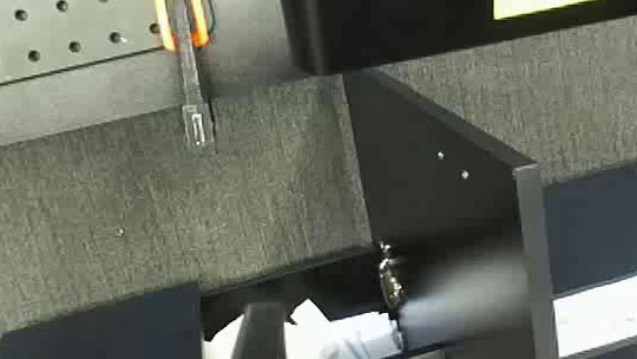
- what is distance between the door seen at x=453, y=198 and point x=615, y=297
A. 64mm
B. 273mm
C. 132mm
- B
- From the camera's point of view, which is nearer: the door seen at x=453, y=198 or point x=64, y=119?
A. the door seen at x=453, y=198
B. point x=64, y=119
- B
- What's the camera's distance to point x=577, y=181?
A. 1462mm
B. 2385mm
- A
